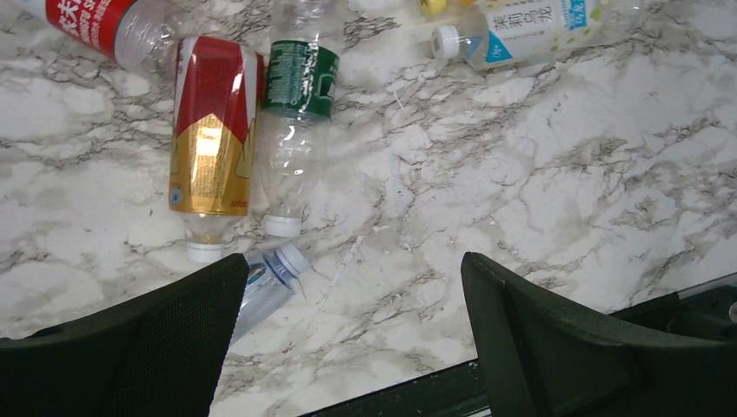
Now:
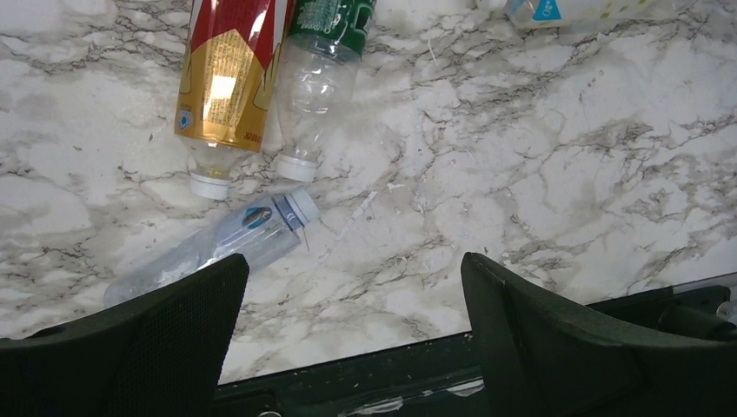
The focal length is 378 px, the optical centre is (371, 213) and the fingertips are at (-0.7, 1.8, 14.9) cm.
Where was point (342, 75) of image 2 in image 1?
[317, 134]
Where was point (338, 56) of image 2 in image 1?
[306, 122]
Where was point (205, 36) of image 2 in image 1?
[187, 123]
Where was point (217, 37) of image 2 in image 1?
[197, 123]
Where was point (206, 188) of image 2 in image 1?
[201, 253]
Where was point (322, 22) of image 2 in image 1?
[288, 95]
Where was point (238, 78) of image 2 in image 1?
[219, 155]
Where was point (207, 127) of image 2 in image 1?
[195, 201]
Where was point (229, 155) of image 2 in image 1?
[220, 221]
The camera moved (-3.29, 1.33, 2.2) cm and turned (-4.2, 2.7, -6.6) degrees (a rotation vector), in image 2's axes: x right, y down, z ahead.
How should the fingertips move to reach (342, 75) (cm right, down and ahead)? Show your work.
In image 1: (317, 134)
Lens distortion: small
Without the rotation = (317, 134) rotated by (4.2, -2.7, 6.6) degrees = (309, 97)
Shift in x = 309 - 342 = -33 px
Pixels from centre = 309 - 371 = -62 px
Depth = (focal length × move right - pixels from centre × move ahead) / shift = (378 × (-3.29) - (-62) × 2.2) / (-33) = (-1243.62 - (-136.4)) / (-33) = -1107.22 / (-33) = 33.6 cm
Right of the camera = (x - centre x) × depth / focal length = (342 - 371) × 33.6 / 378 = -2.6 cm
Down from the camera = (y - centre y) × depth / focal length = (75 - 213) × 33.6 / 378 = -12.3 cm
From the fingertips = (right, down, depth) - fingertips = (-2.6, -12.3, 33.6) - (-0.7, 1.8, 14.9) = (-1.9, -14.1, 18.7) cm
Between the fingers? no
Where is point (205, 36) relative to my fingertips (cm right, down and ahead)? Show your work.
In image 1: (187, 123)
Lens distortion: small
Without the rotation = (187, 123) rotated by (4.2, -2.7, 6.6) degrees = (174, 68)
Shift in y = 68 - 36 = 32 px
Pixels from centre = 68 - 213 = -145 px
Depth = (focal length × move down - pixels from centre × move ahead) / shift = (378 × 1.33 - (-145) × 2.2) / 32 = (502.74 - (-319)) / 32 = 821.74 / 32 = 25.7 cm
Right of the camera = (x - centre x) × depth / focal length = (205 - 371) × 25.7 / 378 = -11.3 cm
Down from the camera = (y - centre y) × depth / focal length = (36 - 213) × 25.7 / 378 = -12.0 cm
From the fingertips = (right, down, depth) - fingertips = (-11.3, -12.0, 25.7) - (-0.7, 1.8, 14.9) = (-10.6, -13.8, 10.8) cm
Between the fingers? no
